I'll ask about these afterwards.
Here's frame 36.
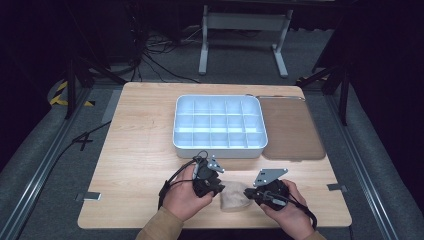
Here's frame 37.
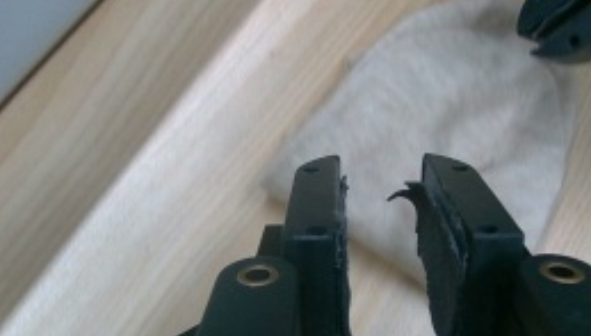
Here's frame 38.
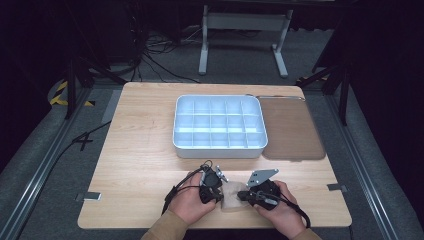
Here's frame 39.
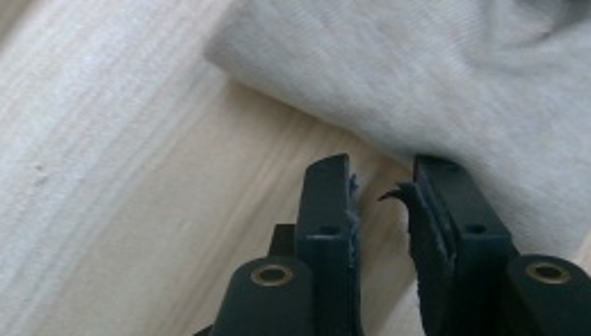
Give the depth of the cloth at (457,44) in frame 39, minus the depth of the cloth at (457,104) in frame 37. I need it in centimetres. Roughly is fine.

-7 cm.

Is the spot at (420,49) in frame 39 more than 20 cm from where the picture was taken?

No.

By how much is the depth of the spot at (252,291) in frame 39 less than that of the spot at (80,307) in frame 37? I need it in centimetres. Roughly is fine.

8 cm.

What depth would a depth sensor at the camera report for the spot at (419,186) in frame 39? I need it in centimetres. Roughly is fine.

9 cm.

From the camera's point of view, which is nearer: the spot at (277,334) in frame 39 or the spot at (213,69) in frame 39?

The spot at (277,334) in frame 39.

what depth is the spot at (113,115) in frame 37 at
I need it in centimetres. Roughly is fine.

17 cm.

